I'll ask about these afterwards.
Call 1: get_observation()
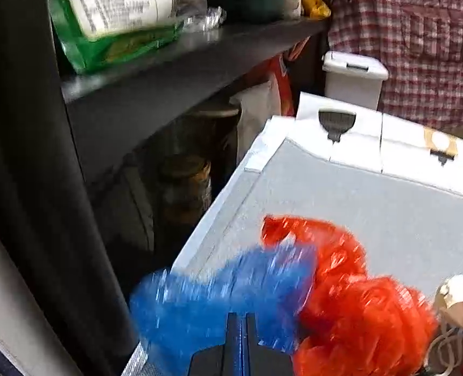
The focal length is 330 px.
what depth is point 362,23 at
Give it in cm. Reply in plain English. Depth: 98.3 cm.
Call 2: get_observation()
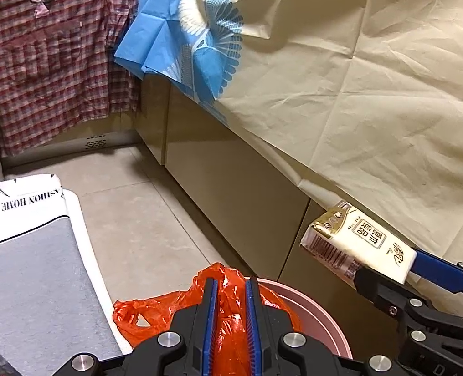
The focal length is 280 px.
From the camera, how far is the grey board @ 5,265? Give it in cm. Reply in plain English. Roughly 26.4 cm from the viewpoint.
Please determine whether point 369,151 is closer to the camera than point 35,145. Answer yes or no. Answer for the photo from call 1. No
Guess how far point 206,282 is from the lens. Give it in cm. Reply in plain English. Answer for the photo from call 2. That's 11.6 cm.
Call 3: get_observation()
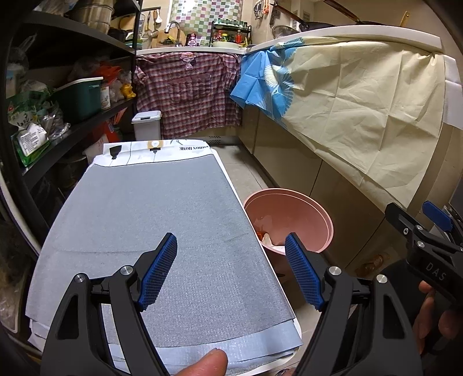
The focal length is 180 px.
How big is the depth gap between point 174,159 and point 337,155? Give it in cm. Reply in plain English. About 14.4 cm further away.
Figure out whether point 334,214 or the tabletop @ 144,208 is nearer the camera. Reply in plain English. The tabletop @ 144,208 is nearer the lens.
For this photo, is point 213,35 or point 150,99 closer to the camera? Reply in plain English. It's point 150,99.
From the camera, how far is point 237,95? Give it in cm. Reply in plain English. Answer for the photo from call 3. 95.6 cm, roughly.
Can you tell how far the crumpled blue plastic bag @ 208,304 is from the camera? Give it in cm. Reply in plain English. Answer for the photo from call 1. Approximately 12.2 cm.
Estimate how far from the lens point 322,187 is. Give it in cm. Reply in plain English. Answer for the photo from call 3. Close to 57.0 cm.
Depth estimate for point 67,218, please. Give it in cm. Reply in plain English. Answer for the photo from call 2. Close to 35.2 cm.
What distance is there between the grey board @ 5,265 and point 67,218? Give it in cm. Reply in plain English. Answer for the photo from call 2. I get 11.7 cm.
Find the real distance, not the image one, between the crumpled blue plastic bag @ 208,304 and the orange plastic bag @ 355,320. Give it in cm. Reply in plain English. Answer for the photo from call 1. It comes to 6.7 cm.
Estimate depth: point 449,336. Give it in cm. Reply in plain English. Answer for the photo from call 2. It's 8.5 cm away.
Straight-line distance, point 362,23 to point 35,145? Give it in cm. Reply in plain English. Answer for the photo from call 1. About 116.1 cm apart.
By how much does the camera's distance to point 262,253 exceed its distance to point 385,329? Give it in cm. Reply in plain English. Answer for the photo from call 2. Around 24.6 cm, I think.
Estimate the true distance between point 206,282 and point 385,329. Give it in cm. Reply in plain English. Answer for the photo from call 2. They're about 37.4 cm apart.
